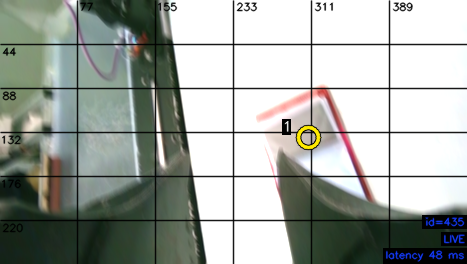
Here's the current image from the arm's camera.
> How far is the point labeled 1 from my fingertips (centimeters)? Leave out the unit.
17.6
